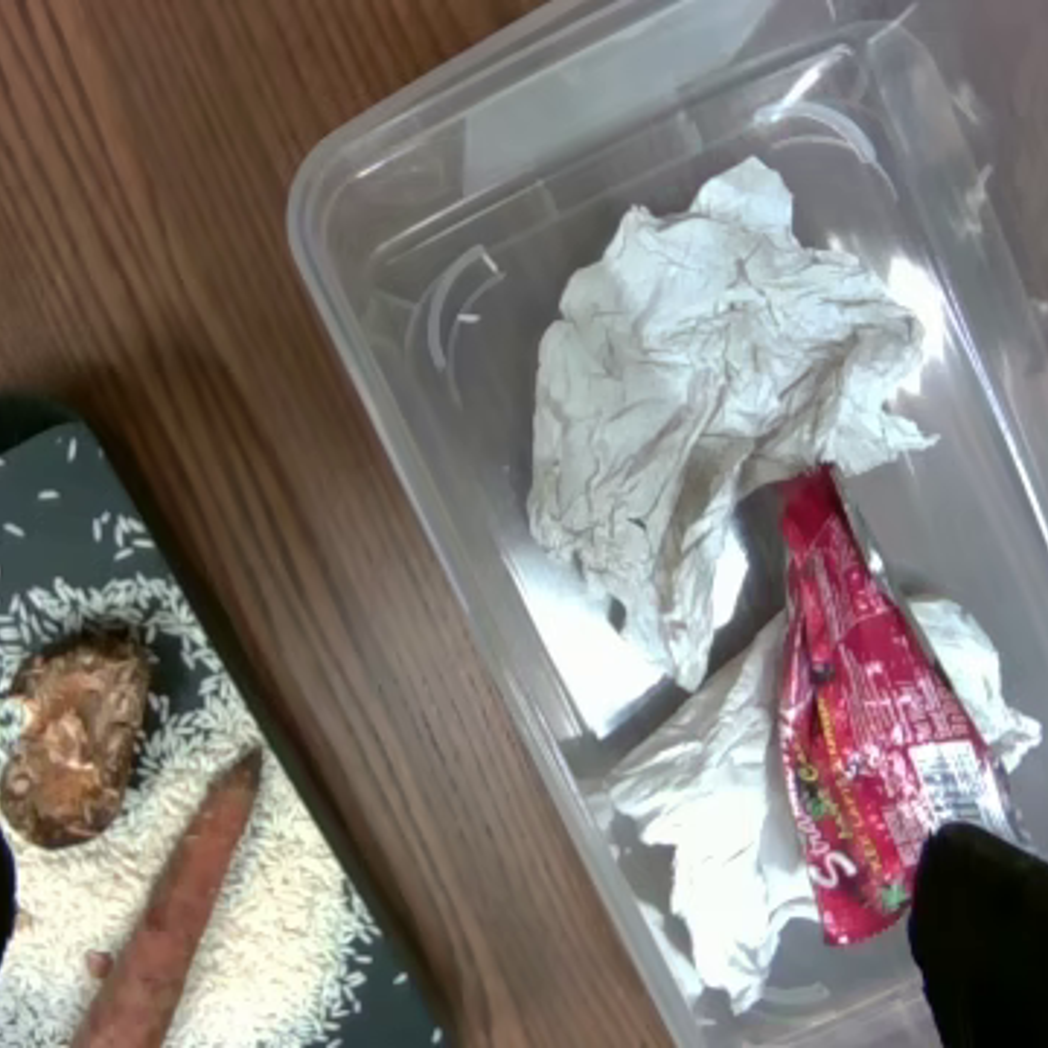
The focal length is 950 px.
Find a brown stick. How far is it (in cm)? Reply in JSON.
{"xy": [135, 1002], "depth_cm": 28.7}
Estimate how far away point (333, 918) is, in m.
0.311
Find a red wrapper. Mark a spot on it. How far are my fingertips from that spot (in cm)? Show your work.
Where the fingertips would meet: pixel (456, 862), depth ≈ 9.5 cm
Red wrapper: pixel (892, 772), depth ≈ 27.3 cm
Forward = object depth - fingertip depth = 27.3 - 9.5 = 17.8 cm
Right of the fingertips ≈ 12.4 cm
Down from the fingertips ≈ 3.8 cm
Straight-line distance = √(forward² + right² + down²) = √(17.8² + 12.4² + 3.8²) = 22.0 cm
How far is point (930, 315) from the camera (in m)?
0.299
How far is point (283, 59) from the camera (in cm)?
28.3
